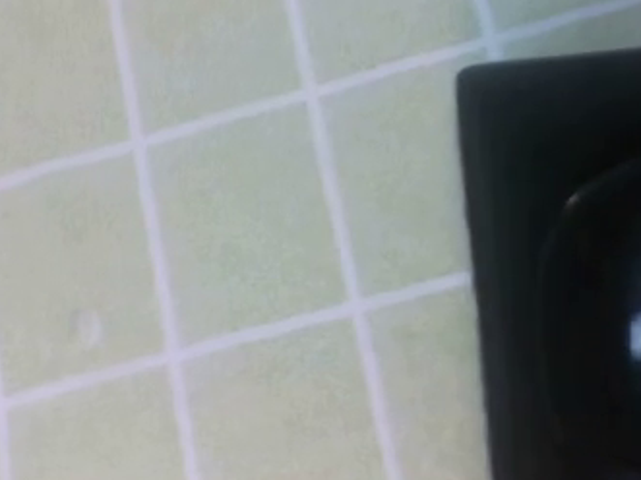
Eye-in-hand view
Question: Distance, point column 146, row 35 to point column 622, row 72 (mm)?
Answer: Around 114 mm.

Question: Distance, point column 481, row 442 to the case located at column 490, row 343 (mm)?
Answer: Around 22 mm.

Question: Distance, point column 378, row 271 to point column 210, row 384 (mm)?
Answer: Around 43 mm.

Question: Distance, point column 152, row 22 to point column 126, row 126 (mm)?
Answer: Around 26 mm.

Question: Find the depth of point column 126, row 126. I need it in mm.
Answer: Around 270 mm.

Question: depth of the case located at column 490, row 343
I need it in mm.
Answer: Around 225 mm.

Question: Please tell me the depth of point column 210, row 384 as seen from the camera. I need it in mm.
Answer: Around 250 mm.

